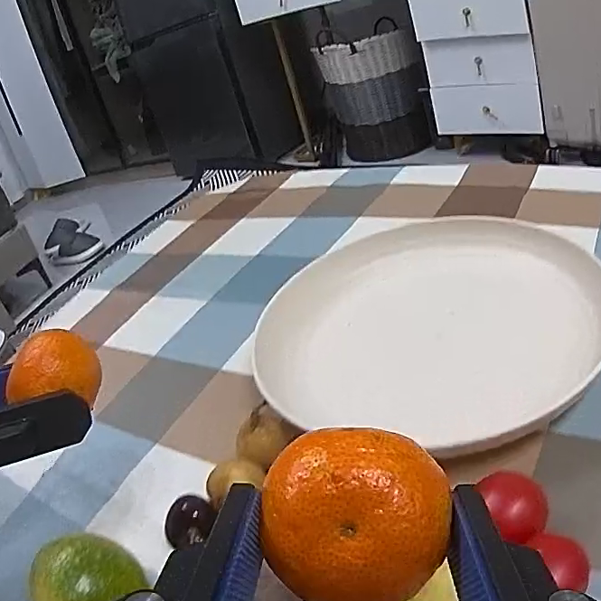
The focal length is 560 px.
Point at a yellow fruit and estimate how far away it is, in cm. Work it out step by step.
Pixel: (234, 467)
Opposite edges: (207, 492), (261, 466)
Apparent size = √((261 − 207)² + (492 − 466)²) = 60 px
Actual size ≈ 3.0 cm
Distance = focal length × actual size ÷ apparent size = 560 × 3.0 ÷ 60 = 28.0 cm
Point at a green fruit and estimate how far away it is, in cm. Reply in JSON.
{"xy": [79, 574], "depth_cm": 20.1}
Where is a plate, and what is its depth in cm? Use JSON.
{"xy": [455, 333], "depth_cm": 34.0}
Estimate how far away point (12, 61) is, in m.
2.667
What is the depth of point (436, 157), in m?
1.975
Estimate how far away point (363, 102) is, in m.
1.944
